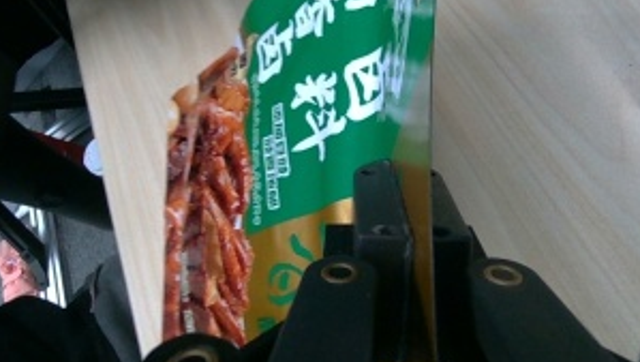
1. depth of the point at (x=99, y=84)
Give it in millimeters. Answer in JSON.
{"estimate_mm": 314}
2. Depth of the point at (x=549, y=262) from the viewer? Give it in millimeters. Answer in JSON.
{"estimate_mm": 170}
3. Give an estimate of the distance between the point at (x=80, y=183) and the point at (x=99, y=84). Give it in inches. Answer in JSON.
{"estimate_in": 6.6}
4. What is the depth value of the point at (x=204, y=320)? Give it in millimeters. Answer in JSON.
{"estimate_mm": 218}
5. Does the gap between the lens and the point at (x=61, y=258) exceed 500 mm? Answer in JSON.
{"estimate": true}
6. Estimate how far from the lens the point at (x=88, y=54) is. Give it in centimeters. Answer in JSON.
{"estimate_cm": 32.6}
